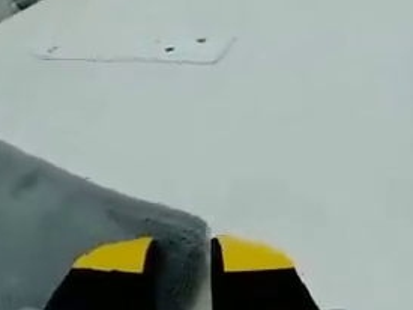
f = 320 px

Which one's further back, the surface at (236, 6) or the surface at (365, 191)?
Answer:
surface at (236, 6)
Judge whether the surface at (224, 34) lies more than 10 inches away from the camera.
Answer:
yes
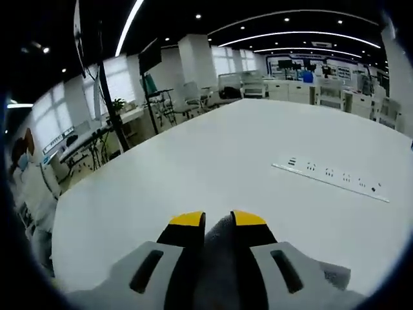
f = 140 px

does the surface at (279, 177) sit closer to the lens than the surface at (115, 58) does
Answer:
yes
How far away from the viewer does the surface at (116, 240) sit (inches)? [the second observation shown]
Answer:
5.7
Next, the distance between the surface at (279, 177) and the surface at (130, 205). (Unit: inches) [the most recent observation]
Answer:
11.2
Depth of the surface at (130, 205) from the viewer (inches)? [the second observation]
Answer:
8.5
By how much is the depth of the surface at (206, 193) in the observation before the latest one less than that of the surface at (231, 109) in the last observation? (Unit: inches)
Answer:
20.2
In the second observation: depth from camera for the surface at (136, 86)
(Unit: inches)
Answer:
140.5
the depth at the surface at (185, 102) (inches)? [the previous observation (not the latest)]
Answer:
9.3
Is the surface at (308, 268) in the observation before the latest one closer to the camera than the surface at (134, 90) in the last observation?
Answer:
yes
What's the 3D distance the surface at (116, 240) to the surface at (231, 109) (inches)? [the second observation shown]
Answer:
27.4
